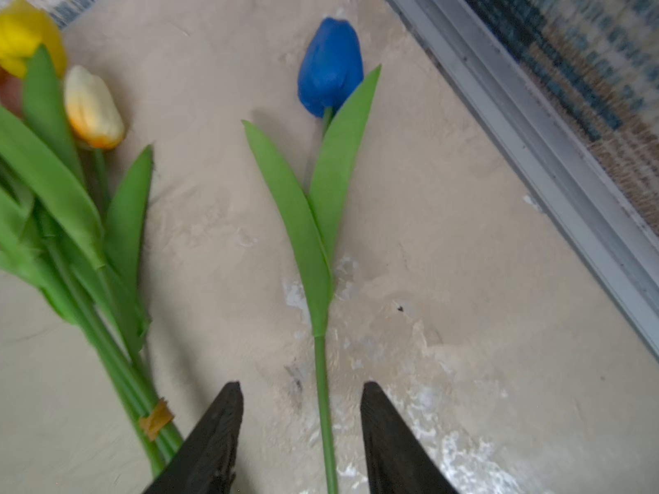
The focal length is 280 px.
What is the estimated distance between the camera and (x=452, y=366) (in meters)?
0.136

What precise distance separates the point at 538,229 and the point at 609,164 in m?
0.081

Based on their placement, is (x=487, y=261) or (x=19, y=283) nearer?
(x=487, y=261)

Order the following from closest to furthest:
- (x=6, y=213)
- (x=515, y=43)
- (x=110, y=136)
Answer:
(x=6, y=213) < (x=110, y=136) < (x=515, y=43)

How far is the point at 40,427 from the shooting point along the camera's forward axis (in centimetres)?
15.4

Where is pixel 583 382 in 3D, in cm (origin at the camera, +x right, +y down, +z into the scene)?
(10.7, 5.4, 13.1)

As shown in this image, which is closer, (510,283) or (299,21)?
(510,283)

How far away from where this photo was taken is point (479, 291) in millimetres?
139

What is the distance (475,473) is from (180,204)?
196 mm

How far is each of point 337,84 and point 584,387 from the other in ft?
0.542

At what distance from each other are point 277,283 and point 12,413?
7.49 inches

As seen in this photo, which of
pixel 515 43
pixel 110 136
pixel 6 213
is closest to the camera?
pixel 6 213

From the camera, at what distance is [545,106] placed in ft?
0.610

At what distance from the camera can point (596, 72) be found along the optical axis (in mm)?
157

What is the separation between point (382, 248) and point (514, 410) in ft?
0.285

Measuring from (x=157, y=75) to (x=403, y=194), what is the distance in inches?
6.89

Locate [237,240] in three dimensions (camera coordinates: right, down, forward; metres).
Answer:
(-0.053, -0.003, 0.155)

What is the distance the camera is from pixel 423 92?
0.155 metres

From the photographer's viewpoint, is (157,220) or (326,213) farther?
(157,220)

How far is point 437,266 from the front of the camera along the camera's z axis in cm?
14.3

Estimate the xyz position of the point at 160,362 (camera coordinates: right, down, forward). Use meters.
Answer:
(-0.097, 0.062, 0.150)

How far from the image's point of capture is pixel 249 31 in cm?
17.4

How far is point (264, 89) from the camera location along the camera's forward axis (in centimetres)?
16.6
